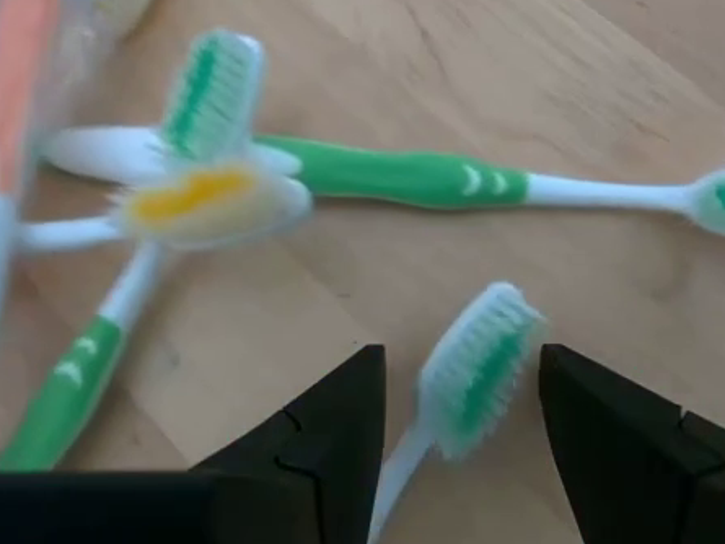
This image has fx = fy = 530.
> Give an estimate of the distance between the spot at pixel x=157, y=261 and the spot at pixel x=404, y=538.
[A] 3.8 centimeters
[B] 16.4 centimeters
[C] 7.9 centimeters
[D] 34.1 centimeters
C
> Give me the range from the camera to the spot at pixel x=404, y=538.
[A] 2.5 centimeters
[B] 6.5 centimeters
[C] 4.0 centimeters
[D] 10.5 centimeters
D
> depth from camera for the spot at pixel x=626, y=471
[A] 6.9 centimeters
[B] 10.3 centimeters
A
